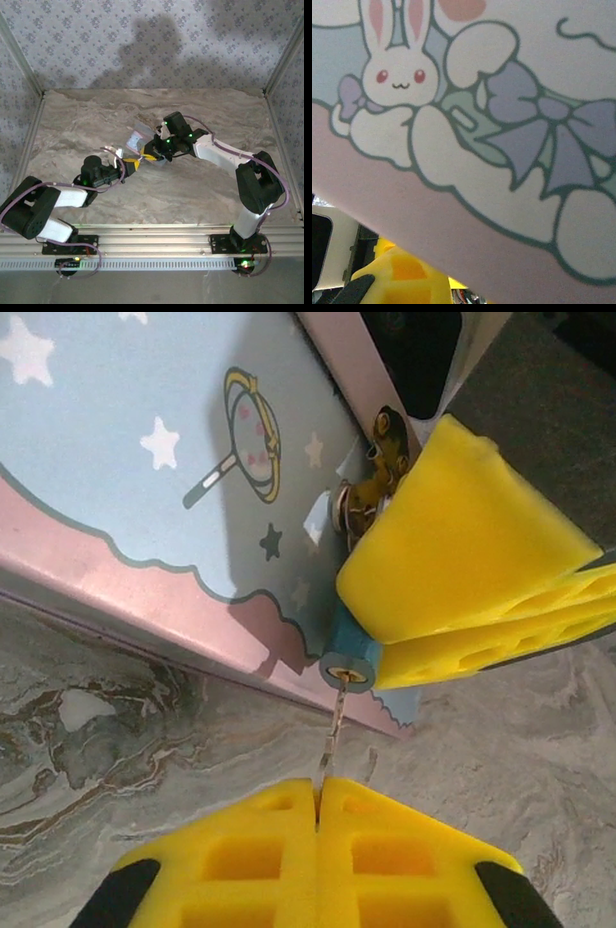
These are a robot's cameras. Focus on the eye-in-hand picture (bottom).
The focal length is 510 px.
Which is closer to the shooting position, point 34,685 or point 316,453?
point 316,453

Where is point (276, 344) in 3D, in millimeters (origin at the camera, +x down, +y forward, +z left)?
(-48, 87, 6)

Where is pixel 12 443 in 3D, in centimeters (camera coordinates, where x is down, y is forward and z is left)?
(-2.0, 5.7, 3.4)

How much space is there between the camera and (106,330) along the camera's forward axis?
64mm

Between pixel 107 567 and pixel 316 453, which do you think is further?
pixel 316 453

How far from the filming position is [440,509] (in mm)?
85

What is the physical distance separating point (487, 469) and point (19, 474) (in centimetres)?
6.8

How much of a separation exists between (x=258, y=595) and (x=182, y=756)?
143 mm

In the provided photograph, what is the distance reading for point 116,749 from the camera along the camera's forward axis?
199 millimetres

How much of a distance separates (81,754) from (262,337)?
6.50 inches

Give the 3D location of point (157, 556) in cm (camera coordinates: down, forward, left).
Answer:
(-0.9, 7.4, 2.2)

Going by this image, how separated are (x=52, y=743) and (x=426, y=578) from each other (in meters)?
0.16

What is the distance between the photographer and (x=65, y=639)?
219 millimetres

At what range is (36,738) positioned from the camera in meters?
0.19

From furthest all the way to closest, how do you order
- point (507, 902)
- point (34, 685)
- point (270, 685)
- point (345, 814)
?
1. point (34, 685)
2. point (270, 685)
3. point (345, 814)
4. point (507, 902)

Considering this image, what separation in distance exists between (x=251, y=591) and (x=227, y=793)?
5.81 inches

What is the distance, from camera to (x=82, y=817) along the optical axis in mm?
176

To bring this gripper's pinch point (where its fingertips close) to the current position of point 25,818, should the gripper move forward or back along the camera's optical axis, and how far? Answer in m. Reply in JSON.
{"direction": "forward", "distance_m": 0.074}

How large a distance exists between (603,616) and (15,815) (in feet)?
0.60

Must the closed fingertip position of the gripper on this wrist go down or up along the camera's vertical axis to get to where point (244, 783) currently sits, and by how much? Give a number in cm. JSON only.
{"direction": "down", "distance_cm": 3.7}

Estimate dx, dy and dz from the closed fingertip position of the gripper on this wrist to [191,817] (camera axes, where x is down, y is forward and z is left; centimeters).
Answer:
(4.3, 10.5, 4.7)

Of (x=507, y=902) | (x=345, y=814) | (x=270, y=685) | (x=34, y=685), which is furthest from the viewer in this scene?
(x=34, y=685)

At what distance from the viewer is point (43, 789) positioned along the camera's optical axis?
0.575 ft

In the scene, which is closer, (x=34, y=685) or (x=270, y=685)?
(x=270, y=685)

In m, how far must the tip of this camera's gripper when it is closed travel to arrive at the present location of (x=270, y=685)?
0.03

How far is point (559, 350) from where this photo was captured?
3.75 inches

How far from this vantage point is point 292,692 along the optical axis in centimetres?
10.4
